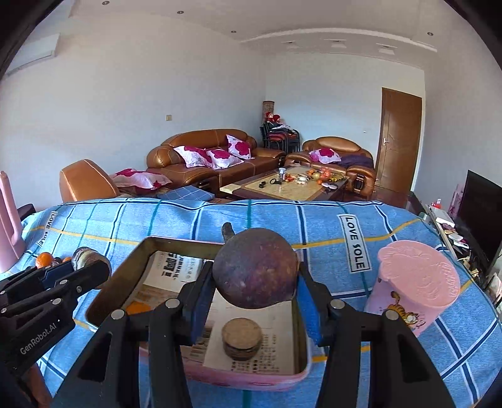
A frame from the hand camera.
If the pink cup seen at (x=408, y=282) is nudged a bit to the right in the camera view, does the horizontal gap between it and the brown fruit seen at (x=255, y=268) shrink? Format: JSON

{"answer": "no"}

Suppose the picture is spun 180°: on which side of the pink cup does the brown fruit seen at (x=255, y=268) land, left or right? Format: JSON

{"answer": "right"}

